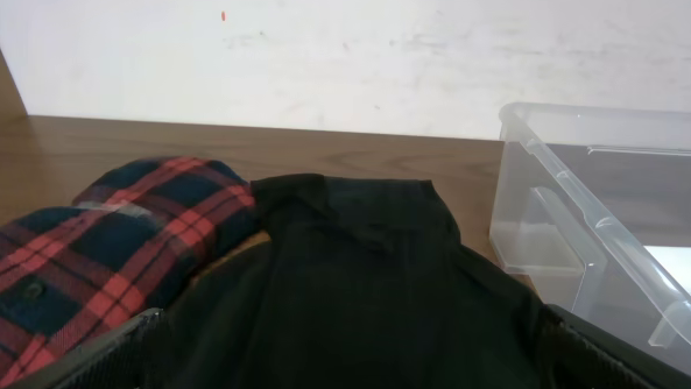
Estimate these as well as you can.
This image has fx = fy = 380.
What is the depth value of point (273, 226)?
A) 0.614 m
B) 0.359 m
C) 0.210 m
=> B) 0.359 m
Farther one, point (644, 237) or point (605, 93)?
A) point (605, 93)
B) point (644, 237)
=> A) point (605, 93)
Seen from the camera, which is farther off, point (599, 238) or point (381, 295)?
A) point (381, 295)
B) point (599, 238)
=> A) point (381, 295)
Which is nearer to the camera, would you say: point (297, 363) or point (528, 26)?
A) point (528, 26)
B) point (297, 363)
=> B) point (297, 363)
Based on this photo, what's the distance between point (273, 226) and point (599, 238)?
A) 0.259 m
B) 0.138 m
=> A) 0.259 m
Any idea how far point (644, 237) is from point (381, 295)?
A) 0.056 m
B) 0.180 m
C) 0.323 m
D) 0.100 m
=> C) 0.323 m
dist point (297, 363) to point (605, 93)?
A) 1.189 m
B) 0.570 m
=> B) 0.570 m
